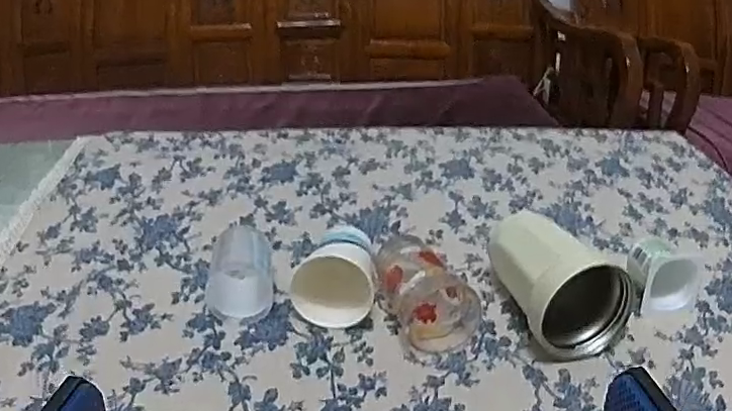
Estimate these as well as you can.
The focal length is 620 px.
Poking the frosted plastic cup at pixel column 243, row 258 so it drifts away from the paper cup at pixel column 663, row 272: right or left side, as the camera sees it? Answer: Right.
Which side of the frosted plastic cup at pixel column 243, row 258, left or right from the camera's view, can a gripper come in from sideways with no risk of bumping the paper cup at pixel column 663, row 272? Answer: Left.
